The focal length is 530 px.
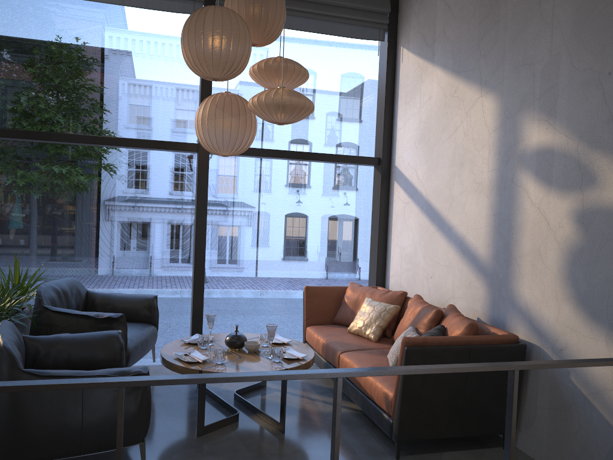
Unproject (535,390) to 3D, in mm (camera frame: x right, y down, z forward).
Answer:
(1400, 983, 3247)

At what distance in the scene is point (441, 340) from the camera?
10.2 ft

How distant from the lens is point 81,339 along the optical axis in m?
3.42

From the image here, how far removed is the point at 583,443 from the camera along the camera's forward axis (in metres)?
2.87

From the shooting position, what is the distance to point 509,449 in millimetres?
2176

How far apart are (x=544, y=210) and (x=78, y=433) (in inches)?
113

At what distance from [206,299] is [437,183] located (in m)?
2.42

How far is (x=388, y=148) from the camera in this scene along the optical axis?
5.36 metres

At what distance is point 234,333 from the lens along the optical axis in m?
3.85

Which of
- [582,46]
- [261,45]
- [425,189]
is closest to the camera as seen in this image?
[582,46]

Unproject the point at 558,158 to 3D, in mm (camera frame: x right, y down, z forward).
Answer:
(1484, -422, 3130)

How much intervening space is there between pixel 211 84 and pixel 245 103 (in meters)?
1.09

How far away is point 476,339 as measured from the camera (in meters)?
3.18

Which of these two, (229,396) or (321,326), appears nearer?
(229,396)

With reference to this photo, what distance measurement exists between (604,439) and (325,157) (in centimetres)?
336

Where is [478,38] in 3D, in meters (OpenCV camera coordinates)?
(1.28, -1.43, 3.96)

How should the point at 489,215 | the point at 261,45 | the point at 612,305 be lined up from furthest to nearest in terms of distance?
the point at 261,45
the point at 489,215
the point at 612,305

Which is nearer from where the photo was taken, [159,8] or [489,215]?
[489,215]

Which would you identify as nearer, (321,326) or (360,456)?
(360,456)

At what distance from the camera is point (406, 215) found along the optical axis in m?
5.01

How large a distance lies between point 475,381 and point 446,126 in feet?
6.98

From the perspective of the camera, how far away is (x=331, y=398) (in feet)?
13.6

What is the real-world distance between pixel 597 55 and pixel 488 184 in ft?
3.71
